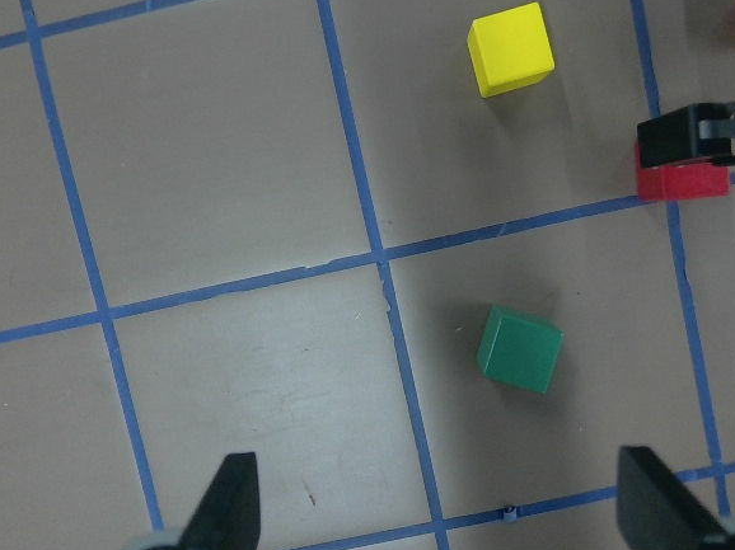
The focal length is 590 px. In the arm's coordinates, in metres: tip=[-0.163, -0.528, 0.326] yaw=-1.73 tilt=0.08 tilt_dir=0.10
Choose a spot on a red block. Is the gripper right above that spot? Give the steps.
Red block: at (702, 179)
Going straight down, the gripper lands at: (414, 305)
Offset right in the image ≈ 0.211 m
Offset up in the image ≈ 0.095 m
Image right, in the arm's axes = (cos(yaw), sin(yaw)) = (cos(-1.73), sin(-1.73)) = (-0.159, -0.987)
Image up, in the arm's axes = (-sin(yaw), cos(yaw)) = (0.987, -0.159)
Move = offset right × image right + offset up × image up = 0.211 × (-0.159, -0.987) + 0.095 × (0.987, -0.159) = (0.060, -0.223) m
Goal = tip + move = (-0.163, -0.528) + (0.060, -0.223) = (-0.103, -0.751) m
Length of the move = √(0.060² + (-0.223)²) = 0.231 m
Lined up (within 0.02 m)? 0.231 ≥ 0.02, so no
